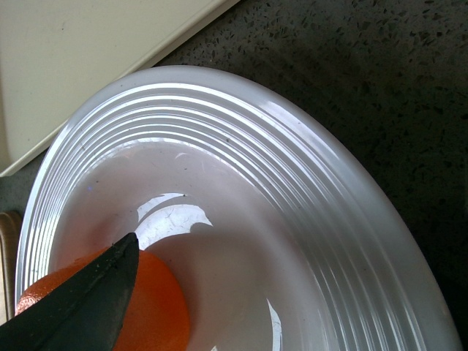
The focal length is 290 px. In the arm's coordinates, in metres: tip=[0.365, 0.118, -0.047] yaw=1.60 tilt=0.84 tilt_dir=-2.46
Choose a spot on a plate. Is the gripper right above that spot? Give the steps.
Plate: at (291, 255)
Spot straight below the gripper: (260, 243)
Gap right in the picture ≈ 0.013 m
Gap up in the picture ≈ -0.002 m
Picture right, in the arm's axes = (cos(yaw), sin(yaw)) = (cos(1.60), sin(1.60)) = (-0.029, 1.000)
Picture up, in the arm's axes = (-sin(yaw), cos(yaw)) = (-1.000, -0.029)
Move = gap right × picture right + gap up × picture up = 0.013 × (-0.029, 1.000) + (-0.002) × (-1.000, -0.029) = (0.002, 0.013) m
New position = tip + move = (0.365, 0.118) + (0.002, 0.013) = (0.367, 0.131) m
Length of the move = √(0.002² + 0.013²) = 0.013 m
Lined up (within 0.02 m)? 0.013 < 0.02, so yes
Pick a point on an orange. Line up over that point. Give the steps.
Orange: at (156, 325)
Spot straight below the gripper: (260, 243)
Gap right in the picture ≈ -0.044 m
Gap up in the picture ≈ -0.036 m
Picture right, in the arm's axes = (cos(yaw), sin(yaw)) = (cos(1.60), sin(1.60)) = (-0.029, 1.000)
Picture up, in the arm's axes = (-sin(yaw), cos(yaw)) = (-1.000, -0.029)
Move = gap right × picture right + gap up × picture up = -0.044 × (-0.029, 1.000) + (-0.036) × (-1.000, -0.029) = (0.037, -0.043) m
New position = tip + move = (0.365, 0.118) + (0.037, -0.043) = (0.402, 0.075) m
Length of the move = √(0.037² + (-0.043)²) = 0.057 m
Lined up before moving (within 0.02 m)? 0.057 ≥ 0.02, so no
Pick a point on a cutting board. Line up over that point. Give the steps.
Cutting board: at (66, 47)
Spot straight below the gripper: (260, 243)
Gap right in the picture ≈ -0.153 m
Gap up in the picture ≈ 0.122 m
Picture right, in the arm's axes = (cos(yaw), sin(yaw)) = (cos(1.60), sin(1.60)) = (-0.029, 1.000)
Picture up, in the arm's axes = (-sin(yaw), cos(yaw)) = (-1.000, -0.029)
Move = gap right × picture right + gap up × picture up = -0.153 × (-0.029, 1.000) + 0.122 × (-1.000, -0.029) = (-0.118, -0.157) m
New position = tip + move = (0.365, 0.118) + (-0.118, -0.157) = (0.247, -0.039) m
Length of the move = √((-0.118)² + (-0.157)²) = 0.196 m
Lined up before moving (within 0.02 m)? 0.196 ≥ 0.02, so no
